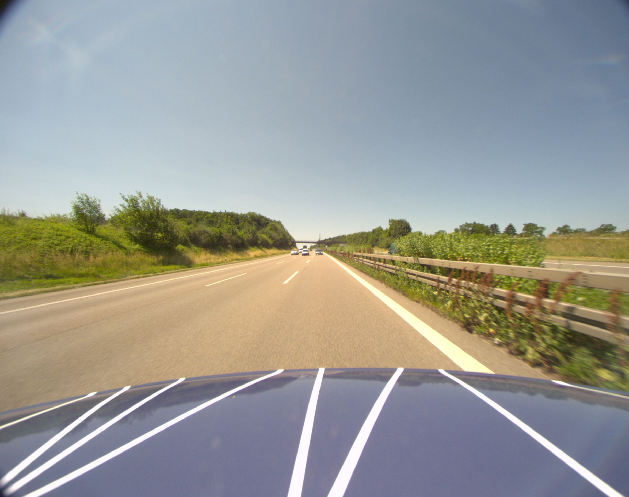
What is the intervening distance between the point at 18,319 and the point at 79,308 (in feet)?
4.09

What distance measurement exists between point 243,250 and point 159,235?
22.8 m

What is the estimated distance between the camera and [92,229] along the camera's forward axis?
2175 centimetres

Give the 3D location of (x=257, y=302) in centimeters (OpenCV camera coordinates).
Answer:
(-186, 179, 769)

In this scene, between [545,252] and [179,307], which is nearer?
[545,252]

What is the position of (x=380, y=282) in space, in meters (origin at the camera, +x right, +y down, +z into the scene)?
(2.98, 1.53, 10.33)

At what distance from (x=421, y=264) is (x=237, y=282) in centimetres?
966

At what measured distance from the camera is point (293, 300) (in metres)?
7.72

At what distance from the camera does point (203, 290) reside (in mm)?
10592

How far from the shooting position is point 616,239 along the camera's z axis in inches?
844

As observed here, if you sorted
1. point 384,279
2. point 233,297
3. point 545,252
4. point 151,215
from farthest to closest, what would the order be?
1. point 151,215
2. point 384,279
3. point 233,297
4. point 545,252

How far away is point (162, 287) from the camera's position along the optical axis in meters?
12.2

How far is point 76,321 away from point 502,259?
11.5m

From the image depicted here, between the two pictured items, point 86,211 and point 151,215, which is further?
point 151,215

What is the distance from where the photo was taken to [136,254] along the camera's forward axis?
76.2 ft

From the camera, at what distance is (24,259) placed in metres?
14.6

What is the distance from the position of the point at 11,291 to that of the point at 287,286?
1391cm

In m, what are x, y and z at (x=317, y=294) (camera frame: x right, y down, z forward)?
(0.12, 1.72, 8.68)

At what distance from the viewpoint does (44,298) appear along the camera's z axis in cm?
1048

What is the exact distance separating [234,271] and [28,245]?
1280cm

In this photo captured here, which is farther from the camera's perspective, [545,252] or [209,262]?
[209,262]

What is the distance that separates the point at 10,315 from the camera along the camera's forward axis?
297 inches

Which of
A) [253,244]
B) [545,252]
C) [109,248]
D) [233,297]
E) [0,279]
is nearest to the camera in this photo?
[545,252]
